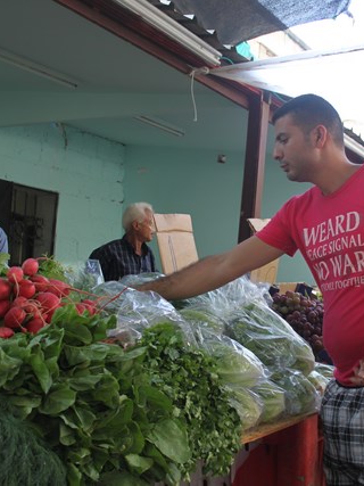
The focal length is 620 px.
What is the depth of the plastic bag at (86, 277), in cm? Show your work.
Endpoints: (64, 275), (102, 275)
True size ≈ 18.3 cm
Apparent size = 102 − 64 = 38 px
Distance = focal length × true size ÷ apparent size = 620 × 18.3 ÷ 38 = 298.6 cm
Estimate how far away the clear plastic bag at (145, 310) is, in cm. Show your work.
Endpoints: (96, 295), (190, 326)
True size ≈ 37.1 cm
Apparent size = √((190 − 96)² + (326 − 295)²) = 99 px
Distance = focal length × true size ÷ apparent size = 620 × 37.1 ÷ 99 = 232.3 cm
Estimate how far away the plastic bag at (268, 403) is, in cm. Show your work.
Endpoints: (268, 379), (268, 423)
True size ≈ 17.1 cm
Apparent size = 423 − 379 = 44 px
Distance = focal length × true size ÷ apparent size = 620 × 17.1 ÷ 44 = 241.0 cm
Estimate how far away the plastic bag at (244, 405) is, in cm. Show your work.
Endpoints: (226, 386), (247, 430)
True size ≈ 17.7 cm
Apparent size = √((247 − 226)² + (430 − 386)²) = 49 px
Distance = focal length × true size ÷ apparent size = 620 × 17.7 ÷ 49 = 224.0 cm
